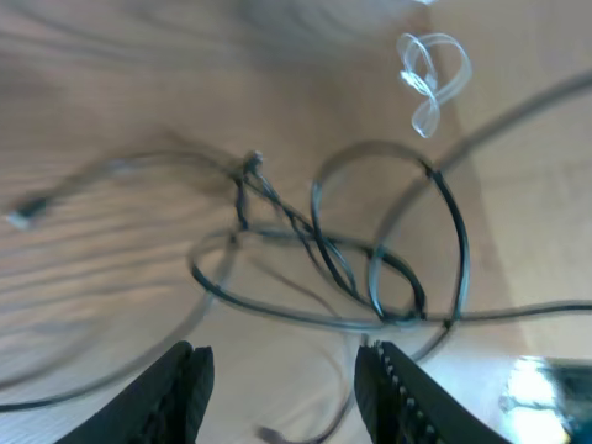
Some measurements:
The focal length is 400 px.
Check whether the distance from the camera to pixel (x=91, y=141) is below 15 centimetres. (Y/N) N
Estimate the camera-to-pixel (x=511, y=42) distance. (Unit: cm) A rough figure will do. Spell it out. seventy-six centimetres
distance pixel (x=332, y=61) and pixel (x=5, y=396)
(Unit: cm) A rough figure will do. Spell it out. fifty-three centimetres
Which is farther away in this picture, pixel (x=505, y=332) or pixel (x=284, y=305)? pixel (x=505, y=332)
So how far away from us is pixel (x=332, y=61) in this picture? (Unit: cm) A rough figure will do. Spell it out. fifty-seven centimetres
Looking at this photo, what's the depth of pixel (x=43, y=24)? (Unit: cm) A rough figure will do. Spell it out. thirty centimetres
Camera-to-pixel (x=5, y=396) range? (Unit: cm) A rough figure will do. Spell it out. twenty-four centimetres
